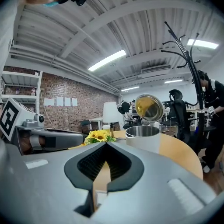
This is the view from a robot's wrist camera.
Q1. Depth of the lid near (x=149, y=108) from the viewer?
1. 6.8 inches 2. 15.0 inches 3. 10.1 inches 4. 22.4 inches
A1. 3

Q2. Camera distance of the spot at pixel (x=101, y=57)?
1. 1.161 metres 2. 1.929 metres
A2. 2

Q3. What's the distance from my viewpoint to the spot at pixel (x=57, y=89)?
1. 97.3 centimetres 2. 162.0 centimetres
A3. 2

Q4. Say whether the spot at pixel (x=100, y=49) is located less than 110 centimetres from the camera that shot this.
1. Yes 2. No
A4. 2

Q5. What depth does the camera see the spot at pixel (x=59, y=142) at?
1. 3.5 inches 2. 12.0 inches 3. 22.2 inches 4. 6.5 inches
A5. 1

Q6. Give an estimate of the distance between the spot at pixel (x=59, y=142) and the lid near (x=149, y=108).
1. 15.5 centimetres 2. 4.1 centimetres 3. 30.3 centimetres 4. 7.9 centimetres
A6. 3

